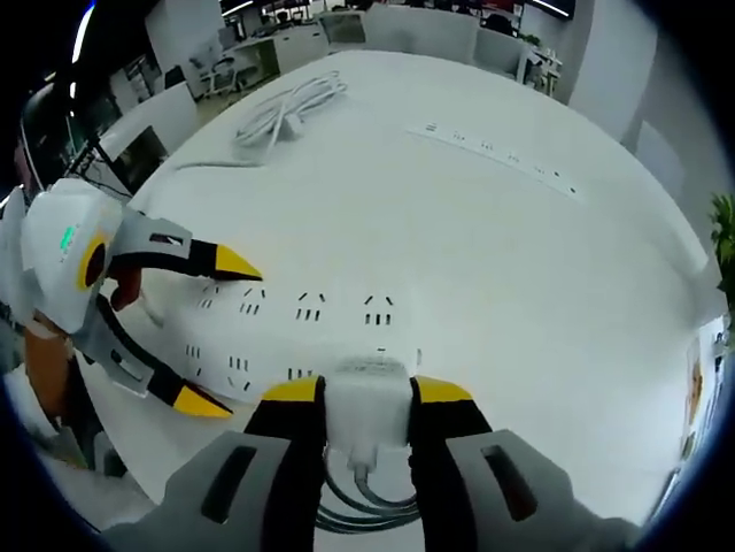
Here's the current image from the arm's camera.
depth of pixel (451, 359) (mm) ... 159
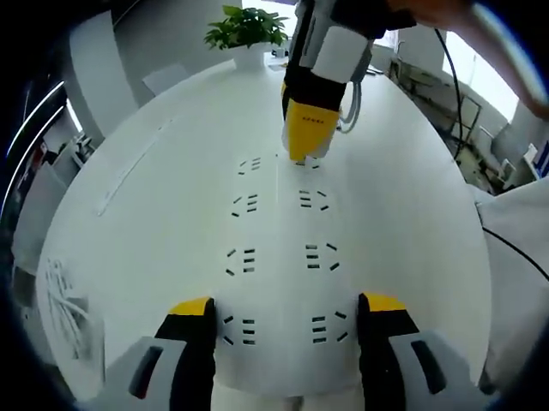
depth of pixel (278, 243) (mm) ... 122
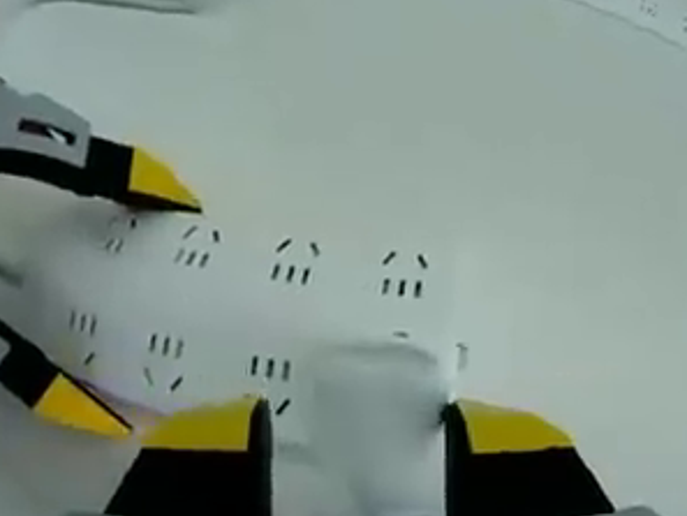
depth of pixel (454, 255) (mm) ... 219
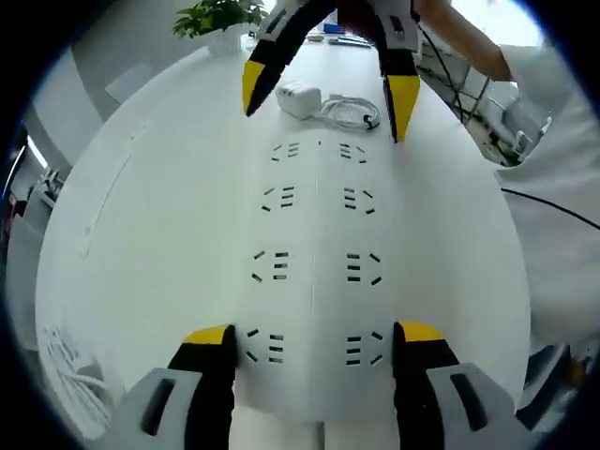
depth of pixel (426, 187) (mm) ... 160
